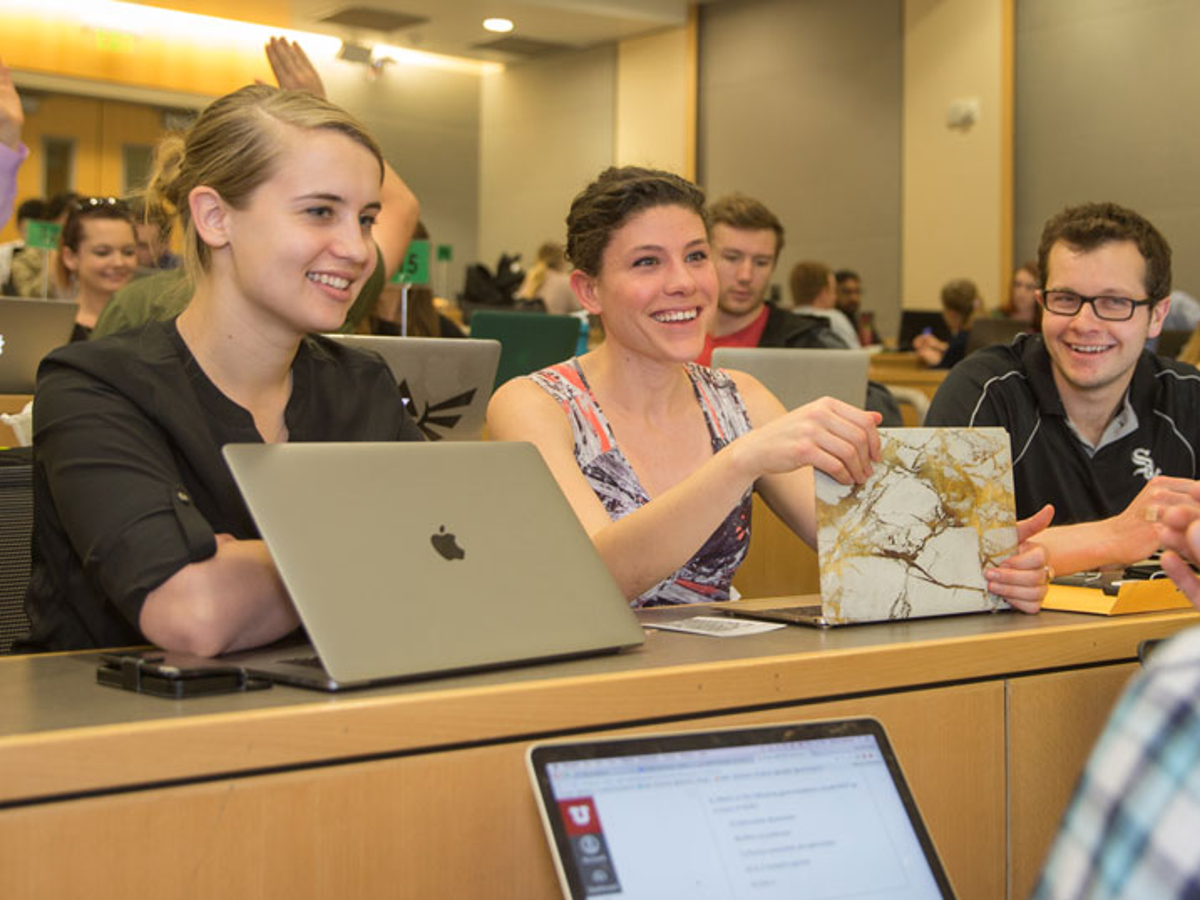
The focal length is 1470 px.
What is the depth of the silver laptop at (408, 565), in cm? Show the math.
Edges: (242, 665), (643, 631)
Actual size parallel to the image plane ≈ 30.2 cm
Size in the image = √((643 - 242)² + (665 - 631)²) = 402 px
Depth = focal length · actual size / size in the image = 1470 · 30.2 / 402 = 110.4 cm
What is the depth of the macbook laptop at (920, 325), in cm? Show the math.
Edges: (897, 335), (951, 335)
Actual size parallel to the image plane ≈ 31.3 cm
Size in the image = 951 - 897 = 54 px
Depth = focal length · actual size / size in the image = 1470 · 31.3 / 54 = 852.1 cm
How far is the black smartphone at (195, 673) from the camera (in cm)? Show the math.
Edges: (99, 665), (269, 688)
Actual size parallel to the image plane ≈ 11.8 cm
Size in the image = √((269 - 99)² + (688 - 665)²) = 172 px
Depth = focal length · actual size / size in the image = 1470 · 11.8 / 172 = 100.8 cm
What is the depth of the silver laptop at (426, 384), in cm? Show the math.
Edges: (335, 339), (499, 343)
Actual size parallel to the image plane ≈ 33.0 cm
Size in the image = √((499 - 335)² + (343 - 339)²) = 164 px
Depth = focal length · actual size / size in the image = 1470 · 33.0 / 164 = 295.8 cm
